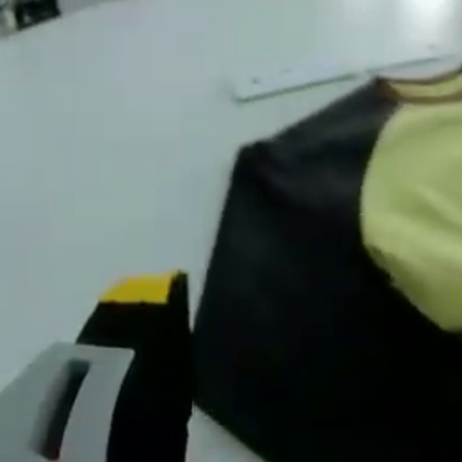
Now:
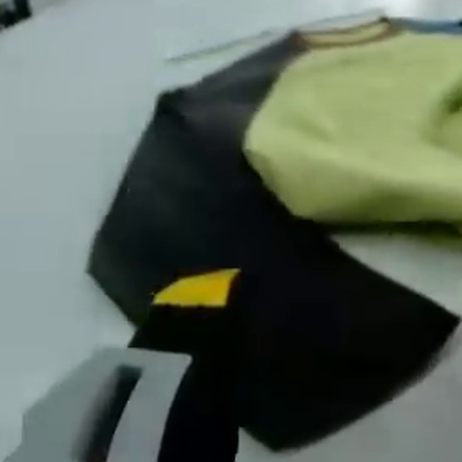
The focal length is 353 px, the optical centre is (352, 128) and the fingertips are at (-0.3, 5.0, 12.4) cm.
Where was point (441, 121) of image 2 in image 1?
out of view
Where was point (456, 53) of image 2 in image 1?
out of view
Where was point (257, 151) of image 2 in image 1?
[378, 244]
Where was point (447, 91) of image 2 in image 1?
out of view
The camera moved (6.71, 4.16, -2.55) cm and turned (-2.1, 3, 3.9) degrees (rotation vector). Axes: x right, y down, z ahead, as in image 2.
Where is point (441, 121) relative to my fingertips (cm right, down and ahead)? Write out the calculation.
Match in image 1: out of view, so can't triangulate
Depth by eye: about 25.1 cm
Right of the camera: about 6.5 cm
Down from the camera: about -0.5 cm
From the fingertips = (right, down, depth) - fingertips = (6.5, -0.5, 25.1) - (-0.3, 5.0, 12.4) = (6.8, -5.5, 12.7) cm
Between the fingers? no
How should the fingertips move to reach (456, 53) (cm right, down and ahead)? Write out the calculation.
Match in image 1: out of view, so can't triangulate
Depth by eye: about 33.8 cm
Right of the camera: about 10.4 cm
Down from the camera: about -7.5 cm
From the fingertips = (right, down, depth) - fingertips = (10.4, -7.5, 33.8) - (-0.3, 5.0, 12.4) = (10.7, -12.5, 21.4) cm
Between the fingers? no
